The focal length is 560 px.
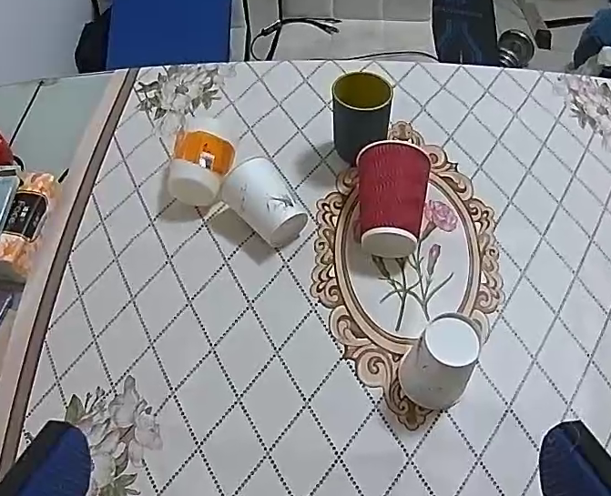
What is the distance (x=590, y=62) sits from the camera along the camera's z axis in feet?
5.744

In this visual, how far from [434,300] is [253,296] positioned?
203 millimetres

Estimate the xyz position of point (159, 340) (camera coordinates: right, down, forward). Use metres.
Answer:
(-0.161, 0.102, 0.596)

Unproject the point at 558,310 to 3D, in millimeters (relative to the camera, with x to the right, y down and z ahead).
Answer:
(292, 71, 595)

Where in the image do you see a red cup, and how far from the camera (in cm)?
(391, 197), 60.7 cm

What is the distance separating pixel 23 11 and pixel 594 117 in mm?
1144

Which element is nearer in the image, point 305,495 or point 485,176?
point 305,495

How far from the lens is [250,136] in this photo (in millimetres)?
764

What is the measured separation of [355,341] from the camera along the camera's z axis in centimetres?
58.7

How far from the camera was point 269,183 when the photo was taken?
631mm

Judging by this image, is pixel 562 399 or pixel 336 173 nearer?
pixel 562 399

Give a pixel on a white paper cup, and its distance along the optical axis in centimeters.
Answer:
(438, 361), 47.7 centimeters

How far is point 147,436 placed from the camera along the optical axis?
534 mm

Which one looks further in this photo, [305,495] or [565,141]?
[565,141]

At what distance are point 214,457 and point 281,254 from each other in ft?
0.810

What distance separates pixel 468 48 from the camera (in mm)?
1822

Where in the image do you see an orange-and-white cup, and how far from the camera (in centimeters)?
(201,164), 65.1 centimeters

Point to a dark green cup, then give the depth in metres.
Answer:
(361,116), 0.642 metres

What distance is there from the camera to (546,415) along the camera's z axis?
20.72 inches

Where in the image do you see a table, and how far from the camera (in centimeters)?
(582, 282), 61.4 centimeters

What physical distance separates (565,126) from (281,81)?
1.437 ft

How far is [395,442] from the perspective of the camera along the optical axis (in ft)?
1.716
